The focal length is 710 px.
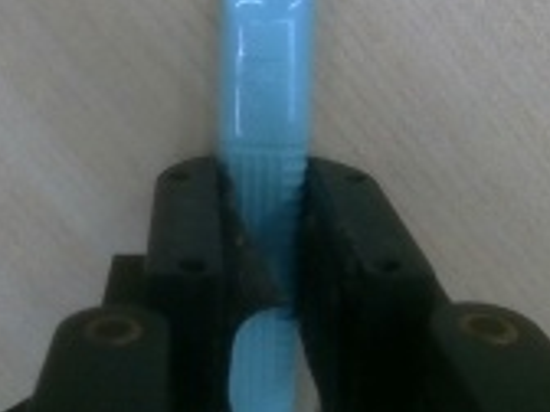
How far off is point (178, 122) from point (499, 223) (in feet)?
0.164

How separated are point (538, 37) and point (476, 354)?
0.172ft

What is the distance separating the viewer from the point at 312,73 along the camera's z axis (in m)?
0.099

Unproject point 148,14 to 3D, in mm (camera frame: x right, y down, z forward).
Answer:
(-18, -27, 97)

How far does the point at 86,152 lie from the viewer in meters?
0.103

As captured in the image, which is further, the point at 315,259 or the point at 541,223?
the point at 541,223

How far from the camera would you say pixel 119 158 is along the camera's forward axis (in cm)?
10.4

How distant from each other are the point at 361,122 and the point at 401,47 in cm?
1.2

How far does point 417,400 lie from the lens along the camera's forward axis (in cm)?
7.7

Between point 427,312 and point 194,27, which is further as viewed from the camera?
point 194,27

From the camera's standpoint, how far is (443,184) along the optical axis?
4.24 inches

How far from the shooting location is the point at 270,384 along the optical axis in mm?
96

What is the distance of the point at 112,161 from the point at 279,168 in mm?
30

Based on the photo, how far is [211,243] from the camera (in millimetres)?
75

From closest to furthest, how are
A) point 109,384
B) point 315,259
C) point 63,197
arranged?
point 109,384, point 315,259, point 63,197

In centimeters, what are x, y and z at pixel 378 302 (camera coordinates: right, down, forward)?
(1.0, 1.0, 7.3)

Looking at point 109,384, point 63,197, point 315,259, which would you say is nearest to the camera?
point 109,384

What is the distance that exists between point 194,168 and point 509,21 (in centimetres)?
4.8

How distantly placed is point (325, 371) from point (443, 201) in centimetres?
3.8

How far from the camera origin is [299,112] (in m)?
0.089

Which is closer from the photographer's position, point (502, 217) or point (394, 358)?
point (394, 358)

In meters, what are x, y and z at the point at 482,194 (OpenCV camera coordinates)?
(0.030, -0.002, 0.109)

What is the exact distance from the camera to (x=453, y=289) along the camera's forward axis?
113mm
